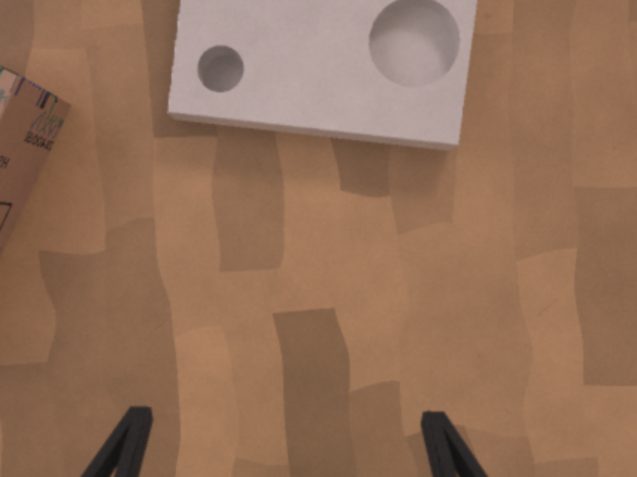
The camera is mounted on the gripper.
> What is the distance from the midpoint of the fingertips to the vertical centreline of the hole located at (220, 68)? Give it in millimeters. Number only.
147
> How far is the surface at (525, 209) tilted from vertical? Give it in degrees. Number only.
90
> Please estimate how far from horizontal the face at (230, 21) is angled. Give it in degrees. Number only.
0
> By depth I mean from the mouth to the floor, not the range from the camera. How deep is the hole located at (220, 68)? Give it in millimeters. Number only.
18
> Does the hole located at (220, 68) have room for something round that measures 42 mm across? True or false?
False.
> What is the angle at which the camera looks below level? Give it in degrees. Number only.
89
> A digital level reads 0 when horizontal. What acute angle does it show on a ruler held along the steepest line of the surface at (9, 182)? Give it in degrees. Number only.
90
